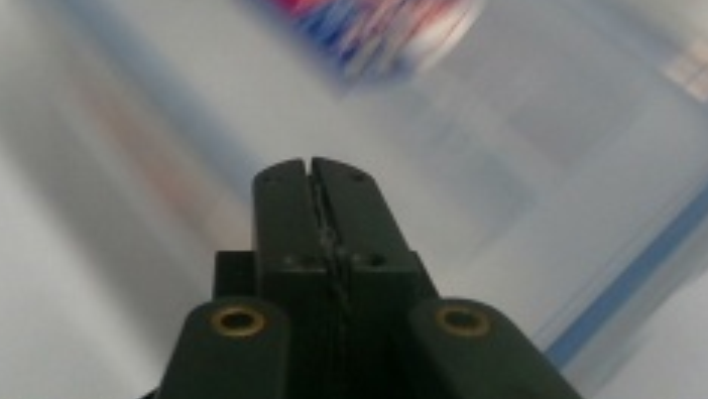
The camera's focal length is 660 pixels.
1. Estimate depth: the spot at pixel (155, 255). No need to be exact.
The spot at pixel (155, 255) sits about 210 mm away.
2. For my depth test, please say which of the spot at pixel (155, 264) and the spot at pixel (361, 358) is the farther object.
The farther one is the spot at pixel (155, 264).
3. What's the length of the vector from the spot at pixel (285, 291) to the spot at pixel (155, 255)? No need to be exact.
It comes to 143 mm.
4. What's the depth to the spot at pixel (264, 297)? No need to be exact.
About 80 mm.
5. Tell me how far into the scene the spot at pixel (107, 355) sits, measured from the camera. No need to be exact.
About 191 mm.
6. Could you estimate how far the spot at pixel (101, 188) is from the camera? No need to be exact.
Maybe 218 mm.
